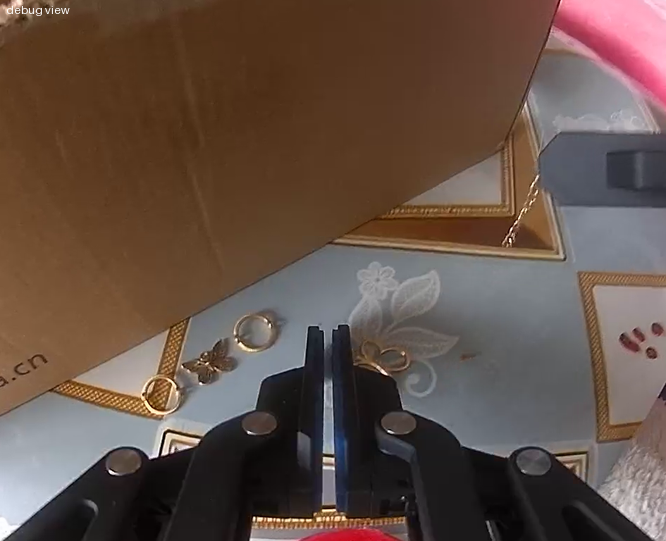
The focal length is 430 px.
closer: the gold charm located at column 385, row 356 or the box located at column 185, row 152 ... the box
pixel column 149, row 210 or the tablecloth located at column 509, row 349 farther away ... the tablecloth located at column 509, row 349
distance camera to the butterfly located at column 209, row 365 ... 5.2 in
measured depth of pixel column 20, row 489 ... 4.1 in
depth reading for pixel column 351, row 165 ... 5.0 in
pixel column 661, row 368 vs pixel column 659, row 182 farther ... pixel column 661, row 368
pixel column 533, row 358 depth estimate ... 5.3 in
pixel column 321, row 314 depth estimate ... 5.6 in
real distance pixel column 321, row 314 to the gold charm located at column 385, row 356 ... 1.0 in
